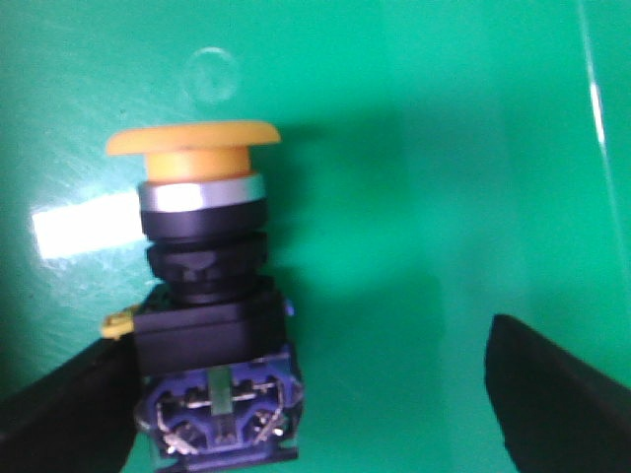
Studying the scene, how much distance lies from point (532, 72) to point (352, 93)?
0.182ft

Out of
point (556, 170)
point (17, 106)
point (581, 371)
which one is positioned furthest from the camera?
point (556, 170)

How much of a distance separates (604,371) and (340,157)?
108 millimetres

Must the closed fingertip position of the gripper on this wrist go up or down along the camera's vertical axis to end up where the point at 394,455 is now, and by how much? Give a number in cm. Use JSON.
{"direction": "down", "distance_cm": 3.6}

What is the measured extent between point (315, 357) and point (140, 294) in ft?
0.169

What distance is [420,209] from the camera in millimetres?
142

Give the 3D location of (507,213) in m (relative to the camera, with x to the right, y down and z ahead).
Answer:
(0.059, -0.004, 0.146)

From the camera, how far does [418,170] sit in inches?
5.57

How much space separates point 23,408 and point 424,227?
4.16 inches

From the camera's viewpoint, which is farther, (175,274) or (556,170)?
(556,170)

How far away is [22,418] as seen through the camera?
0.077m

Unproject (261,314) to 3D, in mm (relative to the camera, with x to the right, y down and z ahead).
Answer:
(-11, 19, 103)

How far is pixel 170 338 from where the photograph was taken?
98 millimetres

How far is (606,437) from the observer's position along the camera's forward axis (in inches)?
2.68

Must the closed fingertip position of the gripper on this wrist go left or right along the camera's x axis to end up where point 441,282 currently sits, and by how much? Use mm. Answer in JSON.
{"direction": "right", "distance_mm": 35}

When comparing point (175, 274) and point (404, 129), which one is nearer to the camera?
point (175, 274)

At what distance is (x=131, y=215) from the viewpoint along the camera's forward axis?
12.9 cm

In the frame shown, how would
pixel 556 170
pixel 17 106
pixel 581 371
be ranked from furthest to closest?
pixel 556 170, pixel 17 106, pixel 581 371

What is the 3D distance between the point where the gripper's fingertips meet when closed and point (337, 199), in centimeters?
4.5

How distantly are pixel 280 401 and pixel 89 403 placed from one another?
0.040 m

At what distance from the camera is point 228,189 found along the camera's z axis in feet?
0.328

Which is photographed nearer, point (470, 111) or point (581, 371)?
point (581, 371)

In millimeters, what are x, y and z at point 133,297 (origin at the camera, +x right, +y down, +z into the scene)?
(-47, 19, 130)

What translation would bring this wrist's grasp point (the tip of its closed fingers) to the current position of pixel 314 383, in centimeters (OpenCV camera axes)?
(-0.2, 1.3, 2.3)

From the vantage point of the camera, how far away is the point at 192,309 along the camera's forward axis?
0.099m

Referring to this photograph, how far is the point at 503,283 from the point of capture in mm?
147

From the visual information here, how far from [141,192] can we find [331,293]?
61 mm
